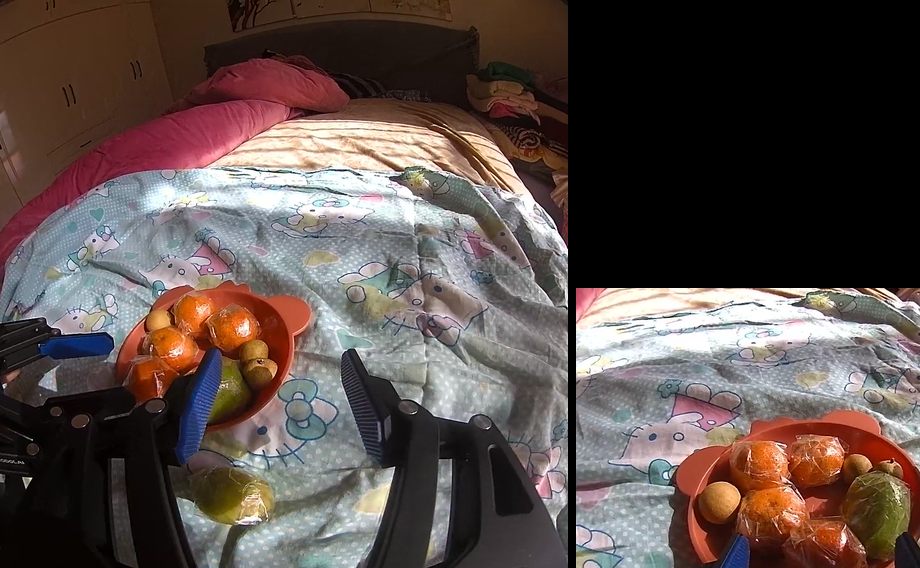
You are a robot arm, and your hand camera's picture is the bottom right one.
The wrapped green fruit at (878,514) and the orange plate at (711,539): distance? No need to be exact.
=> 10 cm
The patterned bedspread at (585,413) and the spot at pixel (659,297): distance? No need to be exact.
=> 36 cm
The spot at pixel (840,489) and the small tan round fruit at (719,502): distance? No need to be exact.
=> 9 cm
